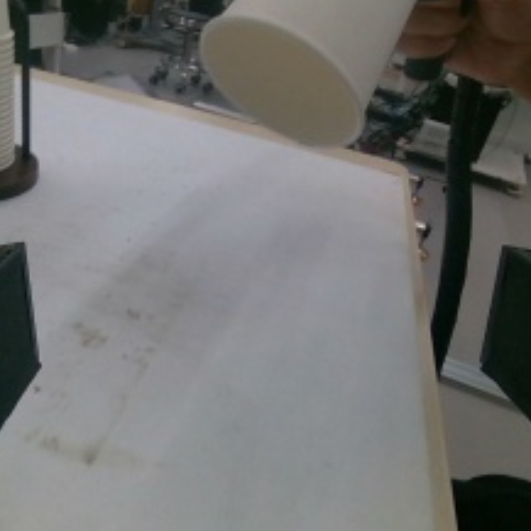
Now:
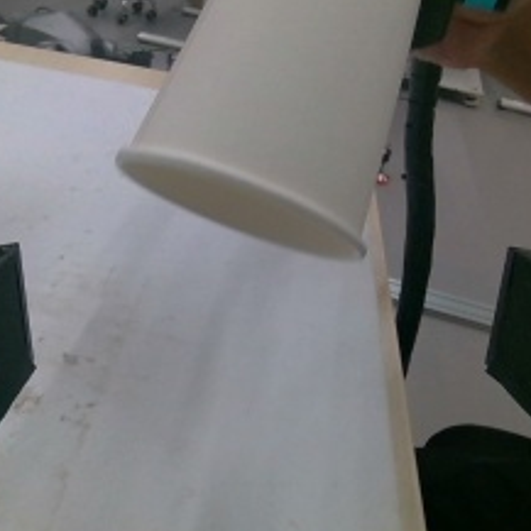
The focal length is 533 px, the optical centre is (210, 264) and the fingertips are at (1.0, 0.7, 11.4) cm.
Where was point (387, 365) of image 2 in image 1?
[419, 344]
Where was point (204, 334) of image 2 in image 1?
[250, 305]
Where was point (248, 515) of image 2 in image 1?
[285, 449]
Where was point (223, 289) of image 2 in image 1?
[270, 278]
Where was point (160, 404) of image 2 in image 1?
[210, 357]
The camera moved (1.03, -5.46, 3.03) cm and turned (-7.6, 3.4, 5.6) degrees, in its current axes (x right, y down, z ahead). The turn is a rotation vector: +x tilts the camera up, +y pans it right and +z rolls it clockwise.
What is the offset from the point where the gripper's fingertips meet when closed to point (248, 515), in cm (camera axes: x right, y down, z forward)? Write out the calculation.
Same point in image 1: (285, 449)
Lens distortion: small
Corrected for the turn = (285, 449) rotated by (7.6, -3.4, -5.6) degrees = (264, 366)
Parallax in y = 366 - 515 = -149 px
Pixels from centre = 366 - 264 = 102 px
Depth = (focal length * move down - pixels from centre * move ahead) / parallax = (533 * (-5.46) - 102 * 3.03) / (-149) = (-2910.18 - 309.06) / (-149) = -3219.24 / (-149) = 21.6 cm
Right of the camera = (x - centre x) * depth / focal length = (248 - 210) * 21.6 / 533 = 1.5 cm
Down from the camera = (y - centre y) * depth / focal length = (515 - 264) * 21.6 / 533 = 10.2 cm
Offset = (right, down, depth) - fingertips = (1.5, 10.2, 21.6) - (1.0, 0.7, 11.4) = (0.5, 9.5, 10.2) cm
Between the fingers? no
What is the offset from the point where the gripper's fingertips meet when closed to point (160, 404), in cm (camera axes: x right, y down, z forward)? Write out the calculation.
Same point in image 1: (210, 357)
Lens distortion: small
Corrected for the turn = (210, 357) rotated by (7.6, -3.4, -5.6) degrees = (184, 287)
Parallax in y = 287 - 404 = -117 px
Pixels from centre = 287 - 264 = 23 px
Depth = (focal length * move down - pixels from centre * move ahead) / parallax = (533 * (-5.46) - 23 * 3.03) / (-117) = (-2910.18 - 69.69) / (-117) = -2979.87 / (-117) = 25.5 cm
Right of the camera = (x - centre x) * depth / focal length = (160 - 210) * 25.5 / 533 = -2.4 cm
Down from the camera = (y - centre y) * depth / focal length = (404 - 264) * 25.5 / 533 = 6.7 cm
Offset = (right, down, depth) - fingertips = (-2.4, 6.7, 25.5) - (1.0, 0.7, 11.4) = (-3.4, 6.0, 14.1) cm
Between the fingers? no
